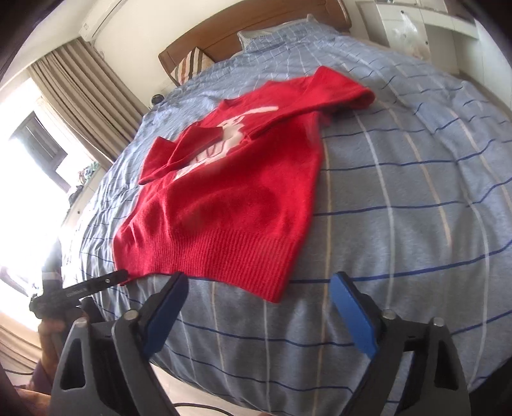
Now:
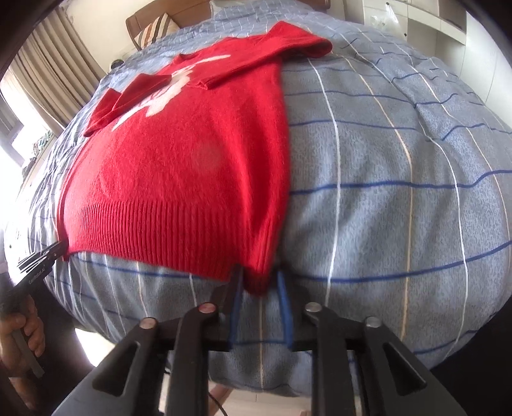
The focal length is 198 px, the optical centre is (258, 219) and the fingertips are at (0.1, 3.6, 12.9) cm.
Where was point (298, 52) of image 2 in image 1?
[344, 105]
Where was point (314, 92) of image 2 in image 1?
[369, 166]
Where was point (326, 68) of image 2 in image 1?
[376, 130]
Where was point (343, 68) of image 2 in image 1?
[390, 126]
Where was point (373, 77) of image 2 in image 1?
[418, 134]
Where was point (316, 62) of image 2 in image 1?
[363, 119]
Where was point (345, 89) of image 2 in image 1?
[395, 158]
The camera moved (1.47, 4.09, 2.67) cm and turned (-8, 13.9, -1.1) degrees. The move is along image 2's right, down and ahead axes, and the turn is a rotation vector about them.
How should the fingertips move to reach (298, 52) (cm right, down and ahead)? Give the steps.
Same point in image 1: (344, 105)
Lens distortion: too large to triangulate
Depth ≈ 18.4 cm
Right of the camera ≈ 5.1 cm
Down from the camera ≈ -21.7 cm
Offset = (right, down, depth) − fingertips = (5.1, -21.7, 18.4) − (0.1, 3.6, 12.9) = (5.0, -25.3, 5.5) cm
If I closed now, would that point be between the fingertips? no
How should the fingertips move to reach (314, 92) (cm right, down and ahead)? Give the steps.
Same point in image 1: (369, 166)
Lens distortion: too large to triangulate
Depth ≈ 14.0 cm
Right of the camera ≈ 4.8 cm
Down from the camera ≈ -11.0 cm
Offset = (right, down, depth) − fingertips = (4.8, -11.0, 14.0) − (0.1, 3.6, 12.9) = (4.7, -14.6, 1.1) cm
If I closed now, would that point be between the fingertips? no
